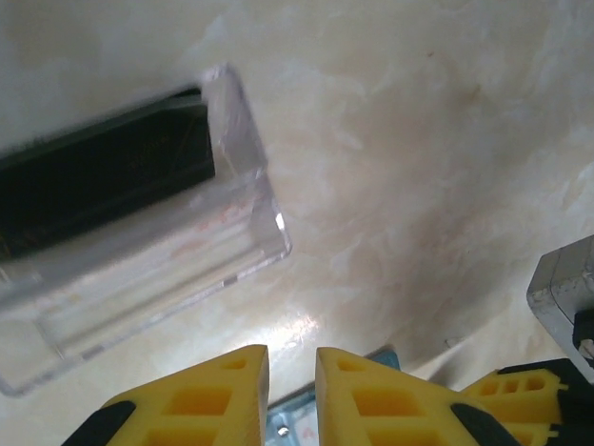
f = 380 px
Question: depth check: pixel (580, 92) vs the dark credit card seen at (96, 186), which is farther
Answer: Pixel (580, 92)

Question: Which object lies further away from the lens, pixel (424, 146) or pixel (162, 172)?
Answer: Pixel (424, 146)

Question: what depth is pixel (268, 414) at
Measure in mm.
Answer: 198 mm

